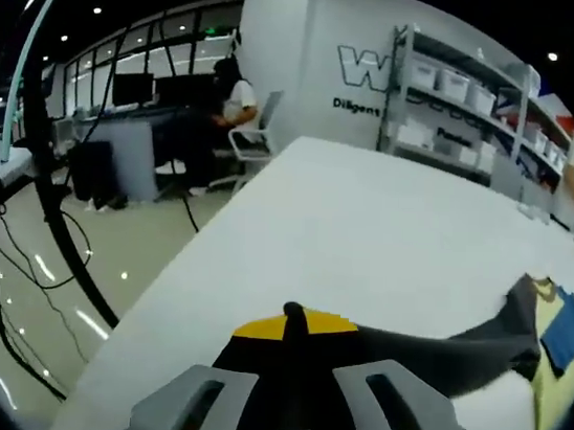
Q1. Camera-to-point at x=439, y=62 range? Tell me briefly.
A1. Roughly 1.63 meters.

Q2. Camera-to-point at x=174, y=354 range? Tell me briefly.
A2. Roughly 0.12 meters.

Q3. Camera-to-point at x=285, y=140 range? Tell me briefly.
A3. Roughly 2.30 meters.

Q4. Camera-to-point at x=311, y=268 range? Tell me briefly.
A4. Roughly 0.22 meters.

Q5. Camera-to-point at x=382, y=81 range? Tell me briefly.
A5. Roughly 1.94 meters.

